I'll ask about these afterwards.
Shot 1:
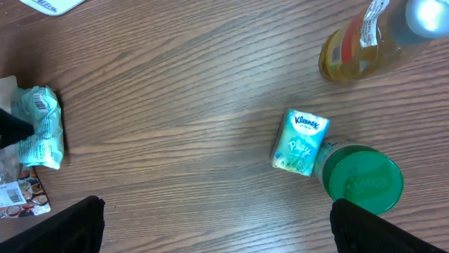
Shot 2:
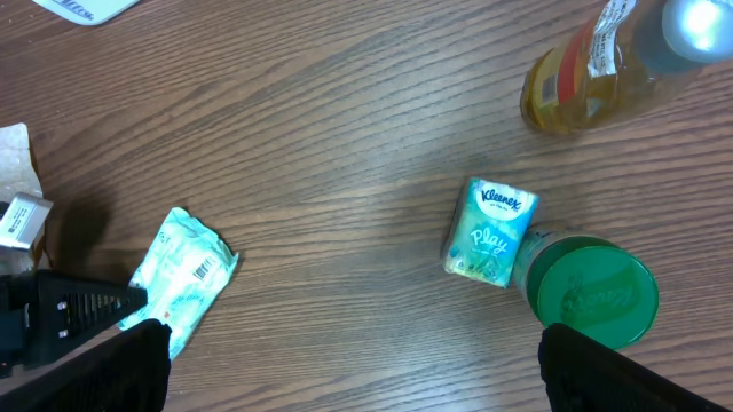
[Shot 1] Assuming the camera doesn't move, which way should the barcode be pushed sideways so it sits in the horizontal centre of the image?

right

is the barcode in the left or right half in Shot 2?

right

